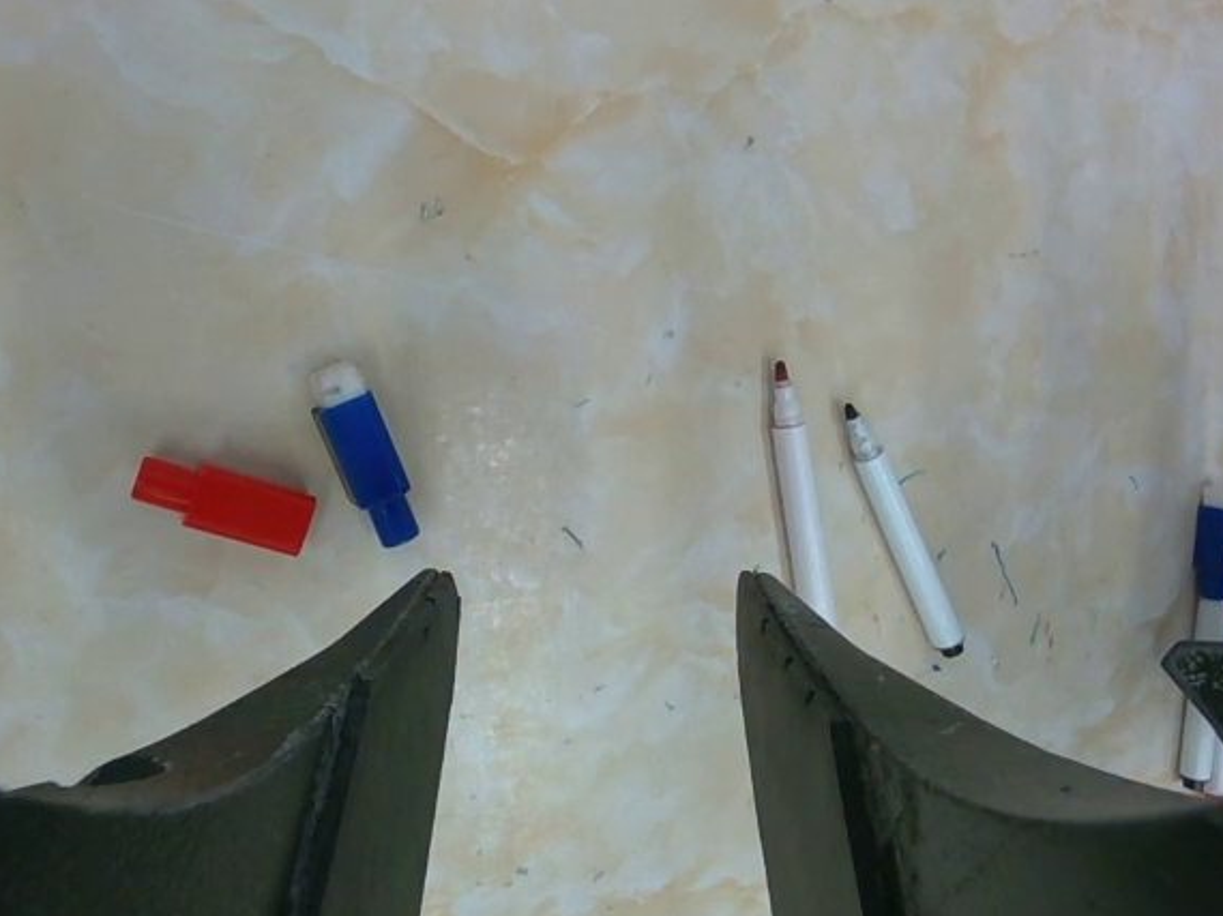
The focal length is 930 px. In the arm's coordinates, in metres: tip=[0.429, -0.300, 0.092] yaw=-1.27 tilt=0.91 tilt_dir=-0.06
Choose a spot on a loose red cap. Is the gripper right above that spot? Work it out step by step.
Loose red cap: pixel (226, 503)
Spot straight below the gripper: (464, 548)
Error right in the picture ≈ -0.053 m
Error up in the picture ≈ 0.012 m
Picture right, in the arm's axes = (cos(yaw), sin(yaw)) = (cos(-1.27), sin(-1.27)) = (0.296, -0.955)
Picture up, in the arm's axes = (-sin(yaw), cos(yaw)) = (0.955, 0.296)
Move = error right × picture right + error up × picture up = -0.053 × (0.296, -0.955) + 0.012 × (0.955, 0.296) = (-0.004, 0.054) m
Target = tip + move = (0.429, -0.300) + (-0.004, 0.054) = (0.425, -0.246) m
Distance to move = √((-0.004)² + 0.054²) = 0.054 m
Lined up (within 0.02 m)? 0.054 ≥ 0.02, so no
